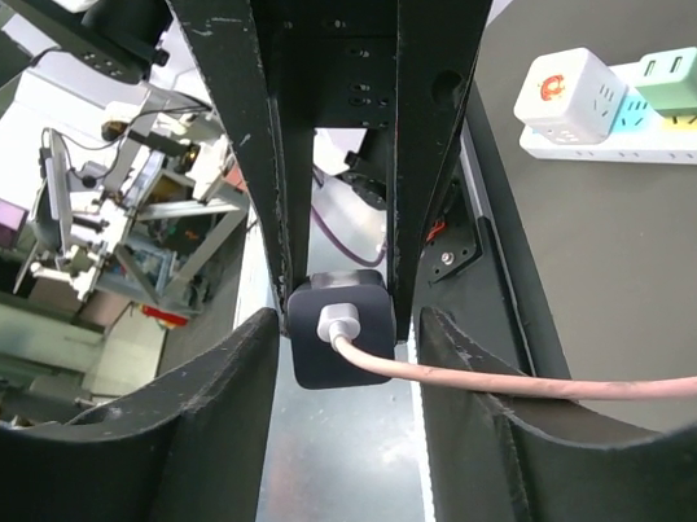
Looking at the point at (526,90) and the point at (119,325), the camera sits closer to the point at (526,90).
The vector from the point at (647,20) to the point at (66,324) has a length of 4.976 metres.
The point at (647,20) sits 0.448 metres from the camera.
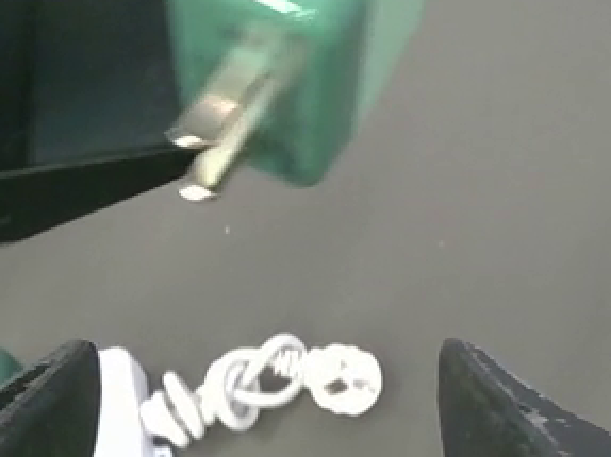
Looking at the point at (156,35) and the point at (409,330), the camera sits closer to the point at (156,35).
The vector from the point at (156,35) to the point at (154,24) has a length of 0.003 metres.
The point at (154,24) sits 0.170 metres from the camera.
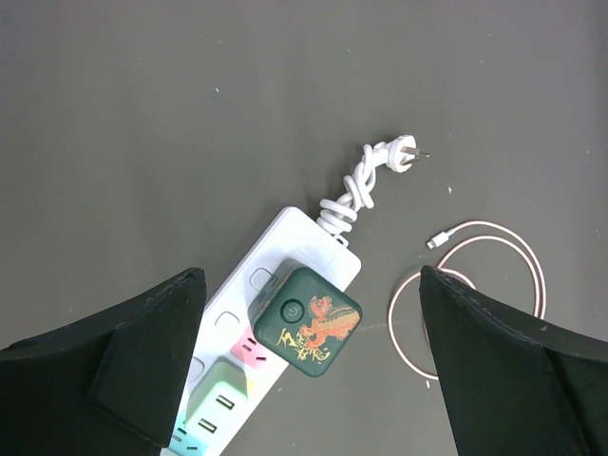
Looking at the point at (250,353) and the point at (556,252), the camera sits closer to the point at (250,353).
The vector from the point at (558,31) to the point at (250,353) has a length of 0.433 metres.
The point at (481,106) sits 0.358 metres from the camera.
